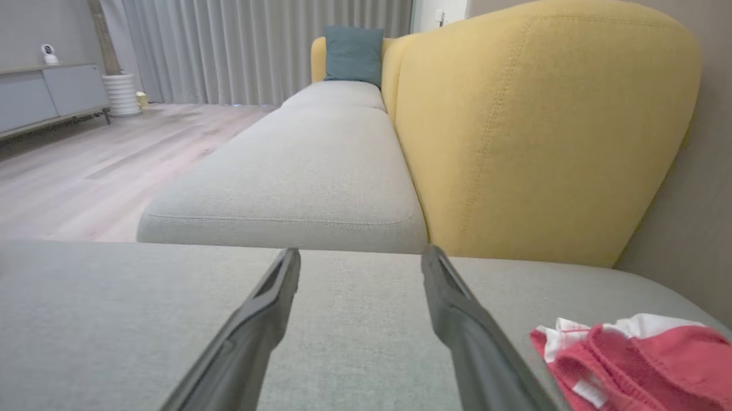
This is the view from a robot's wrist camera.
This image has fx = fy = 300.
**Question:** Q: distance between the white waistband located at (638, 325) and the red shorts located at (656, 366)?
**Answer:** The vector from the white waistband located at (638, 325) to the red shorts located at (656, 366) has a length of 67 mm.

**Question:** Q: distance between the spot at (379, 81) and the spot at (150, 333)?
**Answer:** The vector from the spot at (379, 81) to the spot at (150, 333) has a length of 2555 mm.

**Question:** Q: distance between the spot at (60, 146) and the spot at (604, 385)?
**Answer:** The vector from the spot at (60, 146) to the spot at (604, 385) has a length of 2922 mm.

